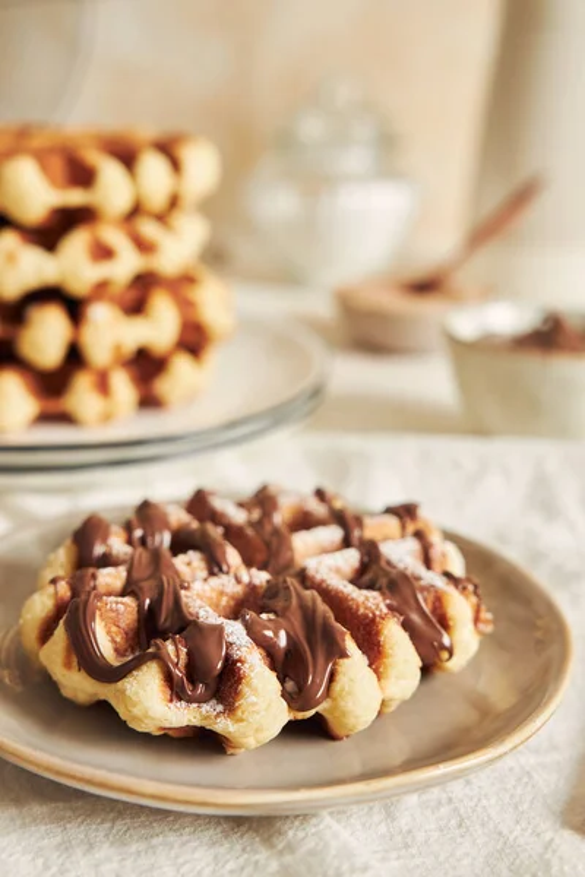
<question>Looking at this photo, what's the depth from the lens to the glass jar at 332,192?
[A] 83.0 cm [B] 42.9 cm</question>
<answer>A</answer>
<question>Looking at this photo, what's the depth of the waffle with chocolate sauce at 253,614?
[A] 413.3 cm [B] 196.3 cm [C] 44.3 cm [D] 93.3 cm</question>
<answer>C</answer>
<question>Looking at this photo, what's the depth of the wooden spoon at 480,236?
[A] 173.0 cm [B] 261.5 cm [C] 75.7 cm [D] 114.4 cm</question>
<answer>C</answer>
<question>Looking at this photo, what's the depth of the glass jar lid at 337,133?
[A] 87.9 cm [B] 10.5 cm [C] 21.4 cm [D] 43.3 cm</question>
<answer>A</answer>
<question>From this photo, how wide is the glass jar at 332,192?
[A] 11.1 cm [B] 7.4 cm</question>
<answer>A</answer>
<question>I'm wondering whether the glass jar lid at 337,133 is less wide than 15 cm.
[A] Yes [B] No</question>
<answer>A</answer>
